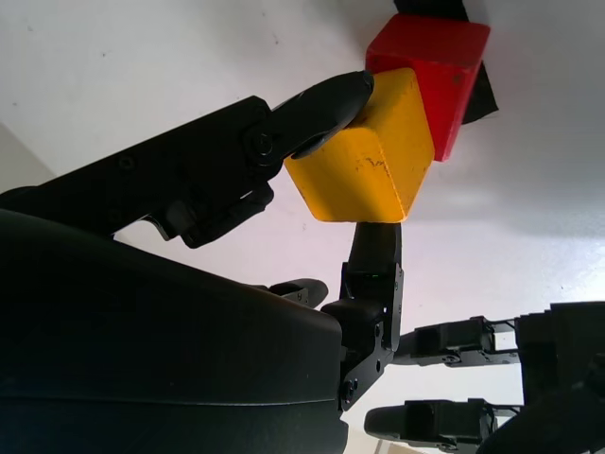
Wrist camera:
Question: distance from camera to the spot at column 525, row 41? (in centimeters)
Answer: 17.8

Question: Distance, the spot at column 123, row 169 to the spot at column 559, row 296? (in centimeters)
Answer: 31.6

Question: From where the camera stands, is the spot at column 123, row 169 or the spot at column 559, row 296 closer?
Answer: spot at column 123, row 169

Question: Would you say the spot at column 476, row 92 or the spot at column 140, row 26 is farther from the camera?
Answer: spot at column 140, row 26

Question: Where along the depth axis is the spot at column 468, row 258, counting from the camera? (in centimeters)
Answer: 29.7

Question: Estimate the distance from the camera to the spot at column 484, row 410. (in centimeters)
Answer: 20.0

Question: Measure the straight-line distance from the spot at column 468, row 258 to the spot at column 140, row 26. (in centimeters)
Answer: 31.1

